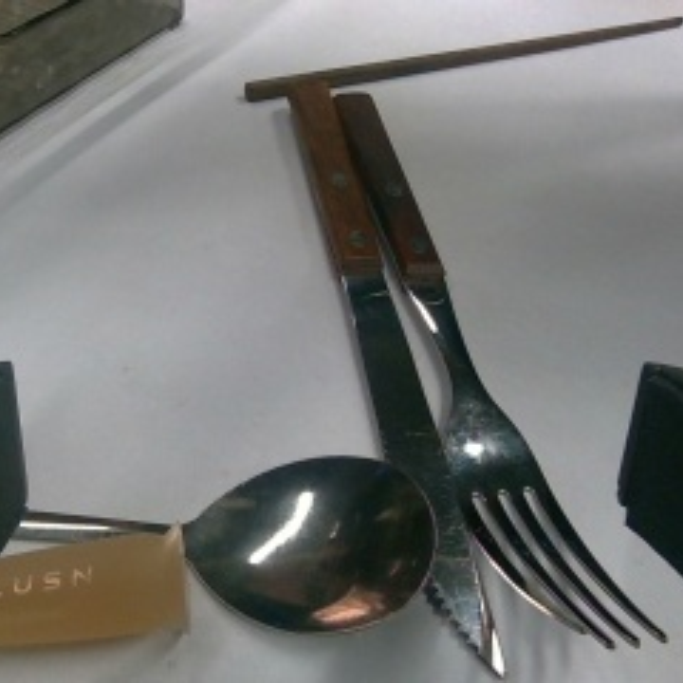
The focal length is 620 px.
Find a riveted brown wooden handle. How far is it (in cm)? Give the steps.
Location: (334, 180)
Endpoints: (310, 186), (354, 173)
Apparent size = √((354 - 310)² + (186 - 173)²) = 46 px
True size ≈ 1.5 cm
Distance = focal length · true size / apparent size = 620 · 1.5 / 46 = 20.2 cm
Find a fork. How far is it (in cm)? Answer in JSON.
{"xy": [519, 522], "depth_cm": 13.7}
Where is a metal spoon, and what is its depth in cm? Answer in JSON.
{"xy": [311, 544], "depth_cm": 12.4}
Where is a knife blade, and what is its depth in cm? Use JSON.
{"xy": [408, 433], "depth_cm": 14.9}
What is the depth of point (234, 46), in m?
0.276
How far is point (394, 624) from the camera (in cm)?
12.5
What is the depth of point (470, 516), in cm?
13.7
